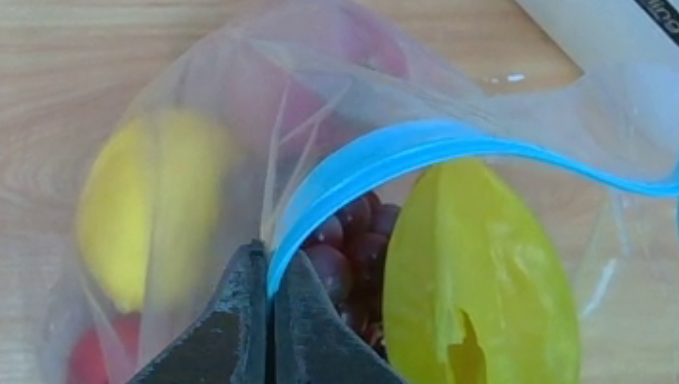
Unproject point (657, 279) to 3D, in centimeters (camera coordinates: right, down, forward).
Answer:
(14.9, 4.1, 40.2)

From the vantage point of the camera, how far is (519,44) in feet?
1.30

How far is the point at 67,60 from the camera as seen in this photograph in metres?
0.35

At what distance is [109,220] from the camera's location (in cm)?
30.4

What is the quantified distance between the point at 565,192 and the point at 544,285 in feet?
0.48

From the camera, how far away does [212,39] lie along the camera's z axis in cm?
35.8

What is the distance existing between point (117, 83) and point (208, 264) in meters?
0.12

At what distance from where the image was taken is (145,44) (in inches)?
14.11

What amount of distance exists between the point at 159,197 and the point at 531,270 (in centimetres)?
13.5

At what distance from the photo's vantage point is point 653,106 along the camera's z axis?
364 millimetres

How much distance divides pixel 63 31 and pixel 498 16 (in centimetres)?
20.1

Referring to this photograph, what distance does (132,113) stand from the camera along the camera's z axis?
0.34m

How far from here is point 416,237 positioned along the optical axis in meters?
0.25

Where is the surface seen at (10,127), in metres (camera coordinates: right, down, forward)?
(-0.142, -0.028, 0.343)

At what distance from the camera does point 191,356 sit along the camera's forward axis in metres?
0.10

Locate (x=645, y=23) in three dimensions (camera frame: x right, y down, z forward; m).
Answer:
(0.114, -0.063, 0.316)
